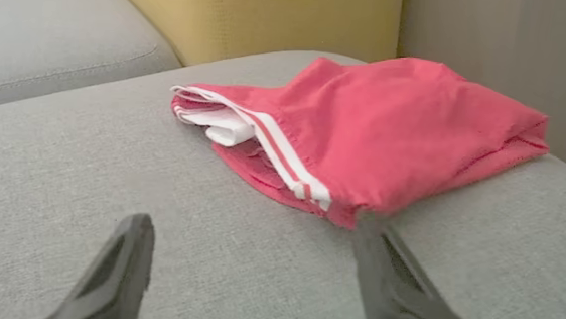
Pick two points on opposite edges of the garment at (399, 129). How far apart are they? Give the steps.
Physical size ~ 21.1 cm
Edges: (228, 164), (523, 105)
Apparent size = sqrt((523 - 228)**2 + (164 - 105)**2) = 301 px
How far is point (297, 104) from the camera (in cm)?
32.0
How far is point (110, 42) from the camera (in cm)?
72.6
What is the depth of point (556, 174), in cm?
32.3
